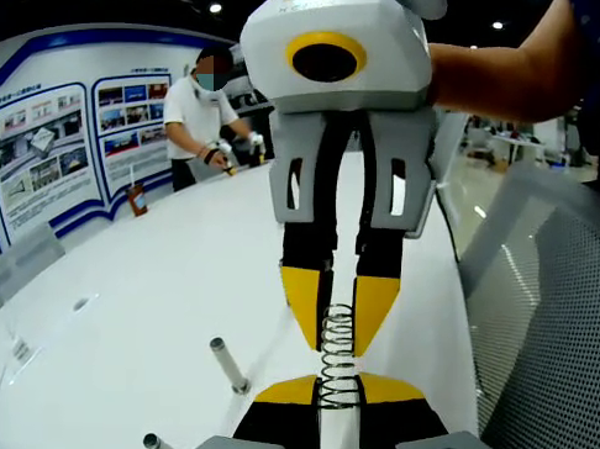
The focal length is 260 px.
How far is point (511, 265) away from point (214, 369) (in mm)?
329

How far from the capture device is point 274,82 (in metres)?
0.10

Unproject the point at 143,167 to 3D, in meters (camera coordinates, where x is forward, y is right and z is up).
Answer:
(2.158, -1.506, 0.582)

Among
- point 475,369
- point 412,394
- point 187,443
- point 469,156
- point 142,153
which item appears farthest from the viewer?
point 469,156

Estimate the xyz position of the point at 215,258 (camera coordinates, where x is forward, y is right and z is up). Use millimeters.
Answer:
(436, -148, -56)

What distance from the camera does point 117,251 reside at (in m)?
0.57

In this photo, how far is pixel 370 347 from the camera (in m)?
0.21

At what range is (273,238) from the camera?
475 mm

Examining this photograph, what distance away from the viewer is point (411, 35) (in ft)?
0.22

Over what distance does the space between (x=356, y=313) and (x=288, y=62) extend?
0.363 feet

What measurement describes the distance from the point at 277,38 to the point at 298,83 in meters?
0.03

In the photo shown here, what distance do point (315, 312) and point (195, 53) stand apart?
3466 mm

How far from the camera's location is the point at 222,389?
0.619 feet

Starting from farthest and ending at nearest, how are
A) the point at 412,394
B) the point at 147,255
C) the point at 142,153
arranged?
1. the point at 142,153
2. the point at 147,255
3. the point at 412,394

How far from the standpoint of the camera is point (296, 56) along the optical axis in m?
0.08

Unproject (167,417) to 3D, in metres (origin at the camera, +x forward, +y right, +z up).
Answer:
(0.158, -0.122, -0.159)

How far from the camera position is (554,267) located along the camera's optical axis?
5.79 inches

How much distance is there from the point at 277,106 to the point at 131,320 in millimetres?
341

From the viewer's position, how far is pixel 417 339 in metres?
0.21

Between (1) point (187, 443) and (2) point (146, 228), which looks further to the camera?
(2) point (146, 228)

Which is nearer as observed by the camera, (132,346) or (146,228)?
(132,346)

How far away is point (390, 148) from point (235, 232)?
1.513ft

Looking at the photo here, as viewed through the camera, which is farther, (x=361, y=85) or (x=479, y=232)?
(x=479, y=232)
